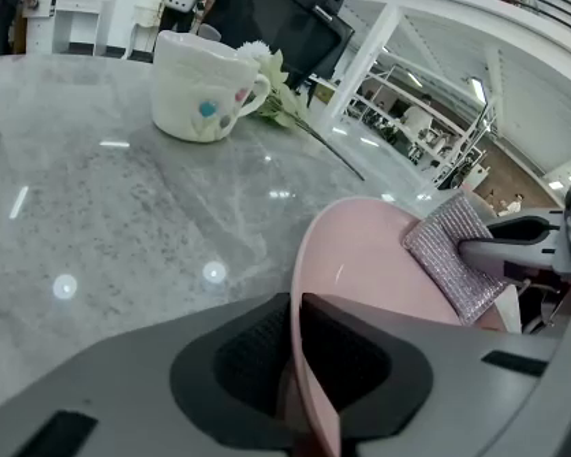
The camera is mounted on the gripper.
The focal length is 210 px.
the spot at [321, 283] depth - 0.142 meters
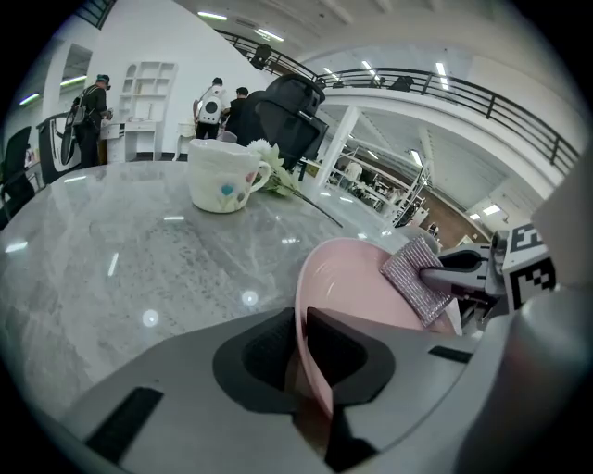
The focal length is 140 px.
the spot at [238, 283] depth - 0.120 meters
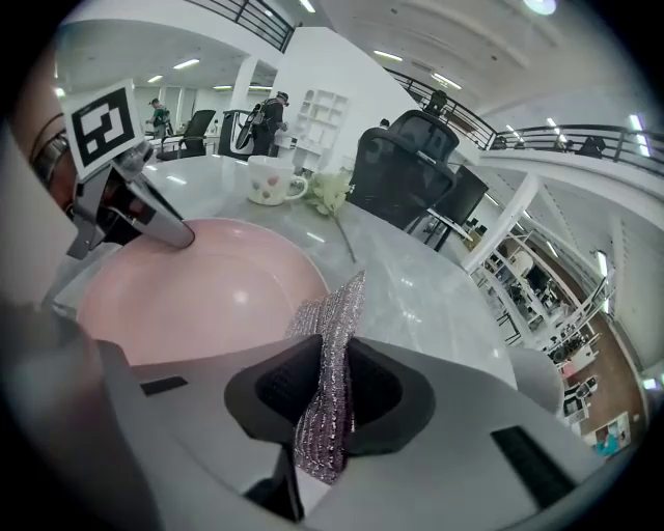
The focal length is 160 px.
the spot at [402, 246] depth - 0.406 meters
